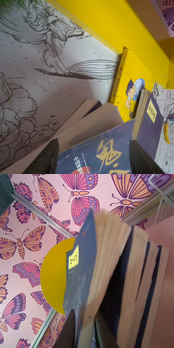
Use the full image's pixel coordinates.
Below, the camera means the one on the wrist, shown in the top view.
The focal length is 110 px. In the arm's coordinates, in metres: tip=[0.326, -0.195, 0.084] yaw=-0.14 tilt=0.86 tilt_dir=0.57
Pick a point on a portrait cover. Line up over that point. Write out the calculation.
Portrait cover: pixel (95, 166)
Going straight down, the gripper lands at: (71, 134)
Offset right in the image ≈ 0.030 m
Offset up in the image ≈ -0.040 m
Image right, in the arm's axes = (cos(yaw), sin(yaw)) = (cos(-0.14), sin(-0.14)) = (0.990, -0.140)
Image up, in the arm's axes = (-sin(yaw), cos(yaw)) = (0.140, 0.990)
Move = offset right × image right + offset up × image up = 0.030 × (0.990, -0.140) + (-0.040) × (0.140, 0.990) = (0.024, -0.044) m
Goal = tip + move = (0.326, -0.195) + (0.024, -0.044) = (0.350, -0.239) m
Distance to move = √(0.024² + (-0.044)²) = 0.050 m
Lined up to begin with (within 0.02 m)? 0.050 ≥ 0.02, so no
